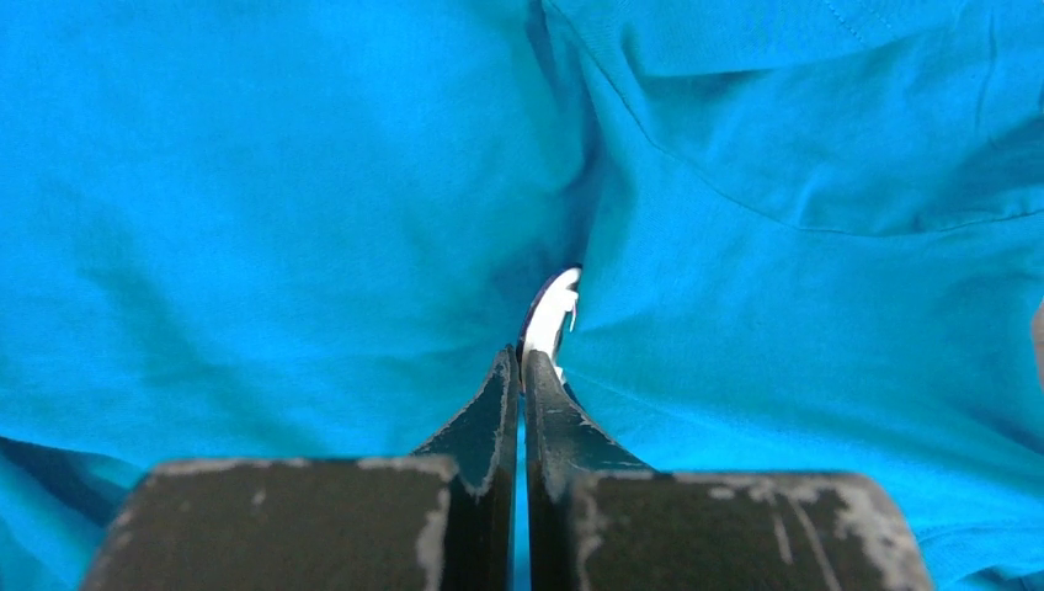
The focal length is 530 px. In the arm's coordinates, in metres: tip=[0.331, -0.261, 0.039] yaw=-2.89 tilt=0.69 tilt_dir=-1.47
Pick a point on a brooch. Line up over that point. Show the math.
Brooch: at (549, 315)
Going straight down, the gripper lands at: (516, 343)
Error right in the image ≈ 0.009 m
Error up in the image ≈ 0.011 m
Image right, in the arm's axes = (cos(yaw), sin(yaw)) = (cos(-2.89), sin(-2.89)) = (-0.969, -0.249)
Image up, in the arm's axes = (-sin(yaw), cos(yaw)) = (0.249, -0.969)
Move = error right · image right + error up · image up = 0.009 · (-0.969, -0.249) + 0.011 · (0.249, -0.969) = (-0.006, -0.013) m
Goal = tip + move = (0.331, -0.261) + (-0.006, -0.013) = (0.325, -0.274) m
Distance to move = √((-0.006)² + (-0.013)²) = 0.014 m
Lined up before the move (within 0.02 m)? 0.014 < 0.02, so yes
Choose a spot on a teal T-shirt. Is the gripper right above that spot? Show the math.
Teal T-shirt: at (246, 185)
Going straight down, the gripper lands at: (516, 343)
Error right in the image ≈ -0.077 m
Error up in the image ≈ 0.050 m
Image right, in the arm's axes = (cos(yaw), sin(yaw)) = (cos(-2.89), sin(-2.89)) = (-0.969, -0.249)
Image up, in the arm's axes = (-sin(yaw), cos(yaw)) = (0.249, -0.969)
Move = error right · image right + error up · image up = -0.077 · (-0.969, -0.249) + 0.050 · (0.249, -0.969) = (0.087, -0.029) m
Goal = tip + move = (0.331, -0.261) + (0.087, -0.029) = (0.418, -0.290) m
Distance to move = √(0.087² + (-0.029)²) = 0.092 m
Lined up (within 0.02 m)? 0.092 ≥ 0.02, so no
